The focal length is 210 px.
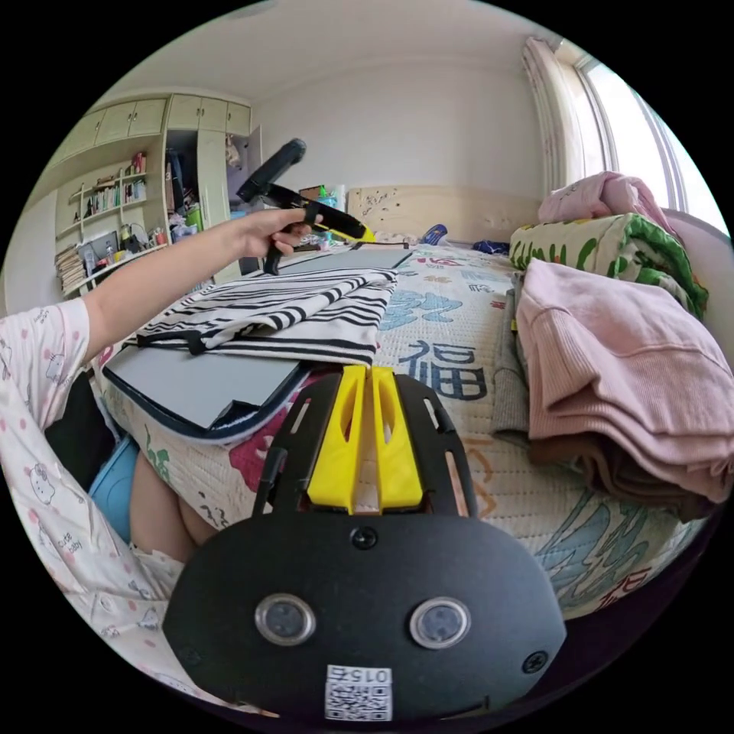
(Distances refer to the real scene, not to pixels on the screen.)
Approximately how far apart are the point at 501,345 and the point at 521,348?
0.035 meters

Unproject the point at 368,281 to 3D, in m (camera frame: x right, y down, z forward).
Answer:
(0.014, -0.245, 0.551)

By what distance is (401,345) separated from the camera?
348 mm

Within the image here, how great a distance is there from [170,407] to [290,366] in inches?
6.92

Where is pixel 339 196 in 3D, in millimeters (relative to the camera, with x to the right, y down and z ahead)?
(-369, -2695, 2656)

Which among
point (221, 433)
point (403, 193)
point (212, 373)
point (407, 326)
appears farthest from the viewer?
point (403, 193)

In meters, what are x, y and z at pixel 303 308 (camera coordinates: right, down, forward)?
(-0.109, -0.117, 0.373)

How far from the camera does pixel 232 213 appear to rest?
2.889 metres

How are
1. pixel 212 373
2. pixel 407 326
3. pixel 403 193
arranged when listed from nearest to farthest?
pixel 212 373, pixel 407 326, pixel 403 193

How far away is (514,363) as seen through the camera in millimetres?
259

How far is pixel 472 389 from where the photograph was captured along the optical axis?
25.6cm

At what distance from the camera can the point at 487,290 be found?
0.605m

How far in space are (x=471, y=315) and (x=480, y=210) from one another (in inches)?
124.59

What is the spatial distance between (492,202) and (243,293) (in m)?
3.460

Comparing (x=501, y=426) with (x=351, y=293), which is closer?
(x=501, y=426)

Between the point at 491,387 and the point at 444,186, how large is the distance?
3.481 metres

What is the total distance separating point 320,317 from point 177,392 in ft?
0.887

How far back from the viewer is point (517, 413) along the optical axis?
19.5cm

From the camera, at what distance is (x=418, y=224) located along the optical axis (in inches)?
102.87

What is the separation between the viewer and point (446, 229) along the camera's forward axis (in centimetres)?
253.2

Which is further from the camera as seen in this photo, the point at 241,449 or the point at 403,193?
the point at 403,193

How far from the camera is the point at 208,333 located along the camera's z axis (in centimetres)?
30.9

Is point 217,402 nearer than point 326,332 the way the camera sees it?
Yes
